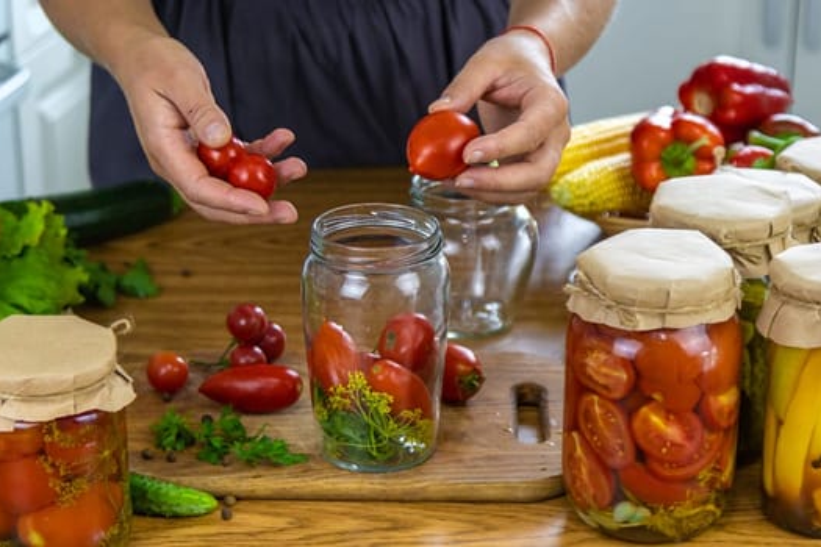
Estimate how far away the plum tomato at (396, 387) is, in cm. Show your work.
Endpoints: (377, 359), (427, 418)
True size ≈ 7.0 cm
Size in pixels = √((427 − 377)² + (418 − 359)²) = 77 px
Focal length ≈ 1550 px
Distance = focal length × true size ÷ size in pixels = 1550 × 7.0 ÷ 77 = 140.9 cm
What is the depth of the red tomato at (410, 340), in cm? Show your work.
Endpoints: (382, 329), (435, 351)
True size ≈ 5.2 cm
Size in pixels = √((435 − 382)² + (351 − 329)²) = 57 px
Distance = focal length × true size ÷ size in pixels = 1550 × 5.2 ÷ 57 = 141.4 cm
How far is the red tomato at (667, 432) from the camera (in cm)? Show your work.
Endpoints: (631, 431), (702, 431)
True size ≈ 5.7 cm
Size in pixels = 702 − 631 = 71 px
Distance = focal length × true size ÷ size in pixels = 1550 × 5.7 ÷ 71 = 124.4 cm
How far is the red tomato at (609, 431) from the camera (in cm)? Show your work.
Endpoints: (583, 394), (631, 463)
True size ≈ 6.8 cm
Size in pixels = √((631 − 583)² + (463 − 394)²) = 84 px
Distance = focal length × true size ÷ size in pixels = 1550 × 6.8 ÷ 84 = 125.5 cm
